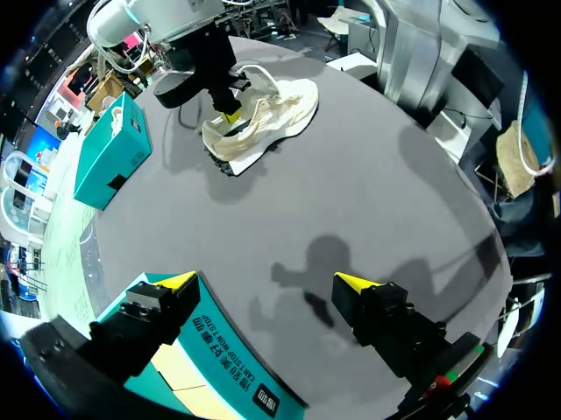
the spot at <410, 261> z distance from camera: 258 mm.
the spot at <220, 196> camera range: 365 mm.
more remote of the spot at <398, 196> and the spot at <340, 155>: The spot at <340, 155>.
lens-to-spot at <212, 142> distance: 294 mm.
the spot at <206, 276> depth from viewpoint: 320 mm.
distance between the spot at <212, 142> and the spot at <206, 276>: 247 mm.
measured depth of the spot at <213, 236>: 342 mm.
